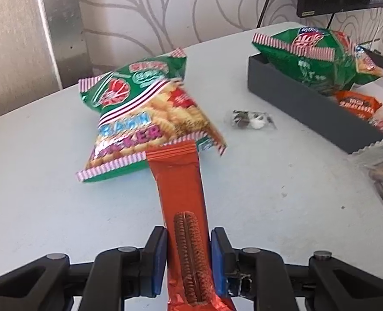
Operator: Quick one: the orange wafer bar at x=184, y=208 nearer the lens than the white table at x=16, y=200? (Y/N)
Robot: Y
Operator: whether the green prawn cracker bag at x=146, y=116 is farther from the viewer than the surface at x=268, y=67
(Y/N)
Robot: N
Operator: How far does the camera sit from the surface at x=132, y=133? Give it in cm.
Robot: 23.1 centimetres
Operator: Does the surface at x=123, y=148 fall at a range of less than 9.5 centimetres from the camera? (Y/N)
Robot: N
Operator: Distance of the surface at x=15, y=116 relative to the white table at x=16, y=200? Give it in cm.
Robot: 15.0 centimetres
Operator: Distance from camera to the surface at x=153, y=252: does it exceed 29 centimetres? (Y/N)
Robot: N
